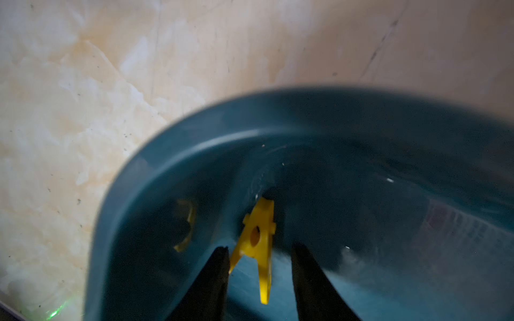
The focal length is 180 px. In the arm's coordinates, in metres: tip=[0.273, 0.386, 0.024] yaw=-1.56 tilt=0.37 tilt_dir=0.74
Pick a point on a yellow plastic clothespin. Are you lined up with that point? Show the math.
Yellow plastic clothespin: pixel (254, 243)
Going straight down, the gripper lands at: (258, 260)
Gap right in the image ≈ -0.002 m
Gap up in the image ≈ 0.010 m
Image right, in the arm's axes = (cos(yaw), sin(yaw)) = (cos(-1.56), sin(-1.56)) = (0.011, -1.000)
Image up, in the arm's axes = (-sin(yaw), cos(yaw)) = (1.000, 0.011)
Move = gap right · image right + gap up · image up = -0.002 · (0.011, -1.000) + 0.010 · (1.000, 0.011) = (0.010, 0.002) m
Target = tip + move = (0.273, 0.386) + (0.010, 0.002) = (0.283, 0.388) m
Length of the move = √(0.010² + 0.002²) = 0.010 m
Lined up (within 0.02 m)? 0.010 < 0.02, so yes
